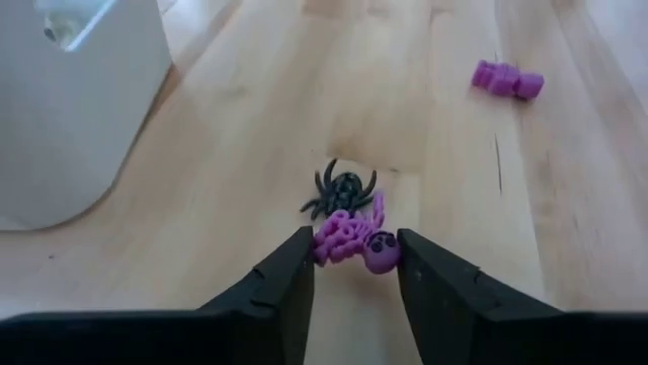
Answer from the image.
Quick check: how far is point (x=622, y=77) from point (x=614, y=274)?
A. 14 cm
B. 27 cm
Answer: A
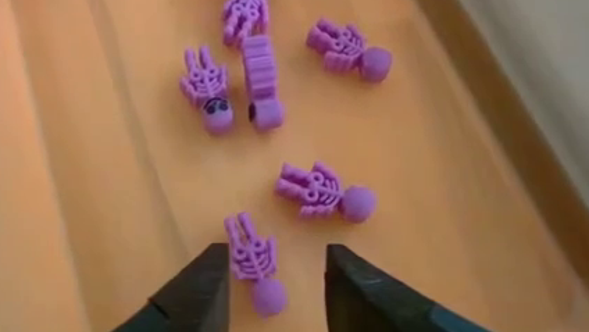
Quick check: how far is point (x=93, y=252) from point (x=231, y=309)?
A. 5 cm
B. 9 cm
Answer: A
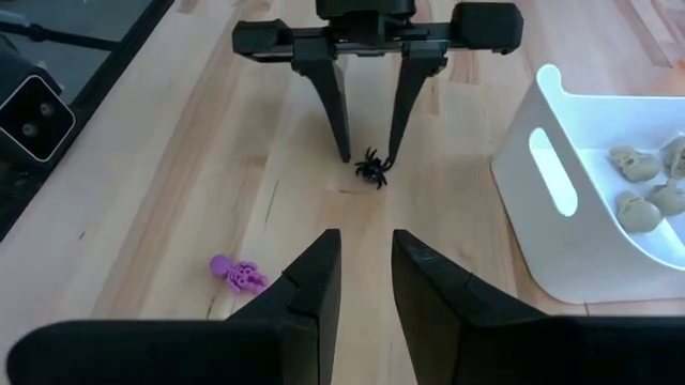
Quick check: how far is point (x=119, y=204) from point (x=409, y=165)?
A. 6 cm
B. 13 cm
C. 9 cm
D. 20 cm
Answer: D
